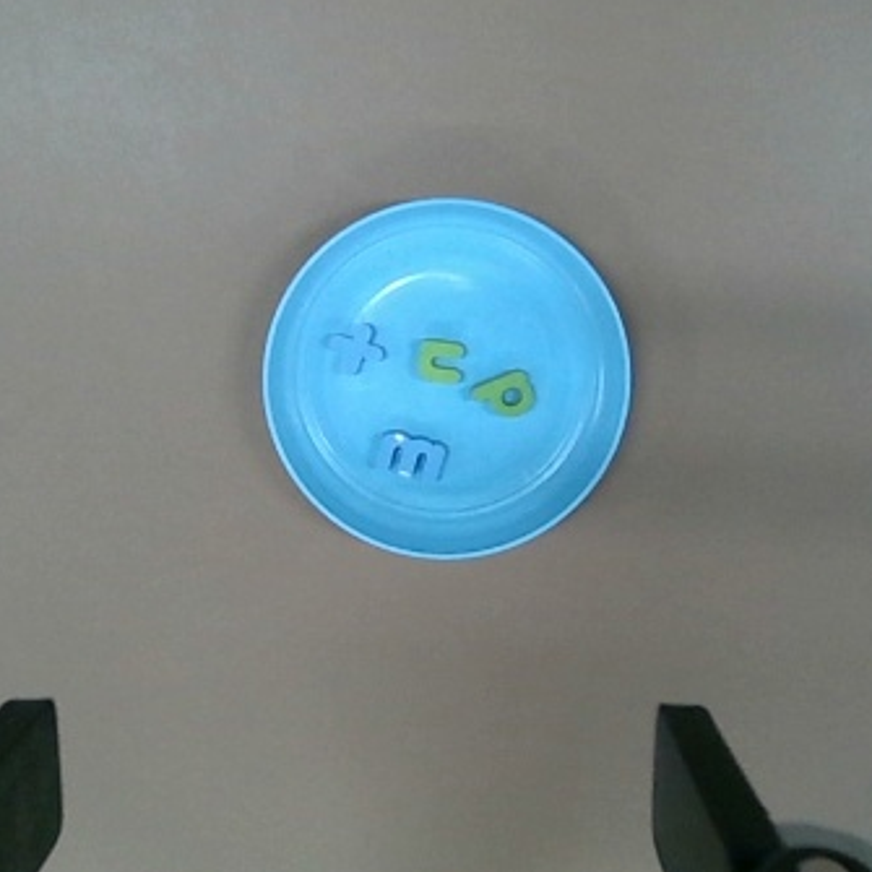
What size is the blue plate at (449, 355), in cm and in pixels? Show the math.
Actual size ≈ 19.9 cm
Edges: (264, 378), (628, 378)
Apparent size = 628 - 264 = 364 px
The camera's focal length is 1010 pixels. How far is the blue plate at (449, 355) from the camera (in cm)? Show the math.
Distance from the camera = focal length × actual size / apparent size = 1010 × 19.9 / 364 = 55.2 cm
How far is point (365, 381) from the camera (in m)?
0.569
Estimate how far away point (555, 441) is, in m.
0.573
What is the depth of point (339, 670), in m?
0.609
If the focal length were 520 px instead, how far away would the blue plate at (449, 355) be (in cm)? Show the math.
Distance from the camera = focal length × actual size / apparent size = 520 × 19.9 / 364 = 28.4 cm
